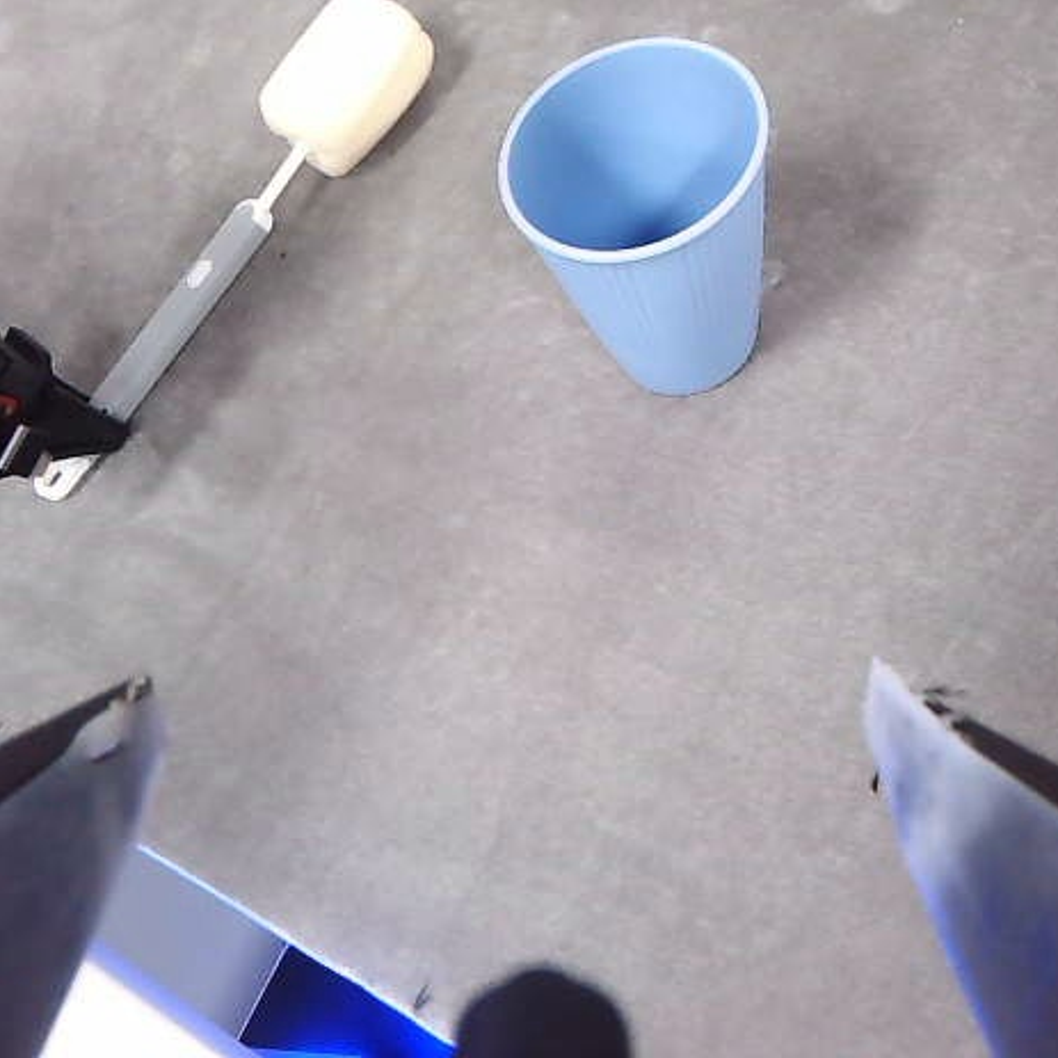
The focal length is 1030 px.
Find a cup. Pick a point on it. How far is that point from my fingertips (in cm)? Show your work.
Where the fingertips would meet: at (524, 705), depth: about 13.4 cm
Cup: at (656, 213), depth: about 39.3 cm
Forward = object depth - fingertip depth = 39.3 - 13.4 = 25.9 cm
Right of the fingertips: about 5.0 cm
Down from the fingertips: about -13.8 cm
Straight-line distance = sqrt(forward^2 + right^2 + down^2) = sqrt(25.9^2 + 5.0^2 + (-13.8)^2) = 29.8 cm
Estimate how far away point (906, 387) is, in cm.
37.1
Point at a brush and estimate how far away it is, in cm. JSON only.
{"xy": [202, 307], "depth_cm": 49.3}
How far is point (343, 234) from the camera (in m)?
0.48
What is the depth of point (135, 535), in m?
0.45
